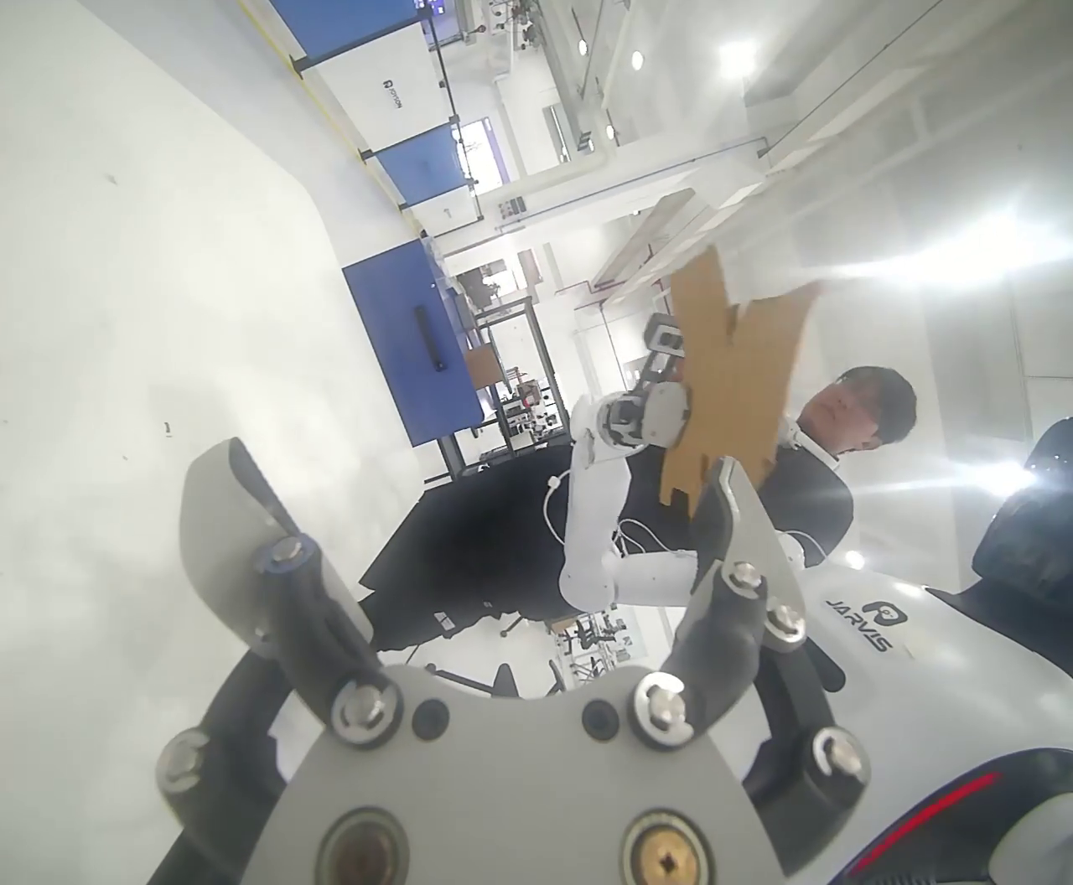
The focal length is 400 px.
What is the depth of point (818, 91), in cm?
372.1
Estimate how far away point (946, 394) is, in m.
3.922
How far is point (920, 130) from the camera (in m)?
3.167
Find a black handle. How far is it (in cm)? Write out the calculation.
Pixel: (419, 312)
Endpoints: (418, 307), (441, 371)
Size in pixels = sqrt((441 - 418)**2 + (371 - 307)**2) = 68 px
Real size ~ 13.8 cm
Depth = focal length * real size / size in pixels = 400 * 13.8 / 68 = 81.2 cm
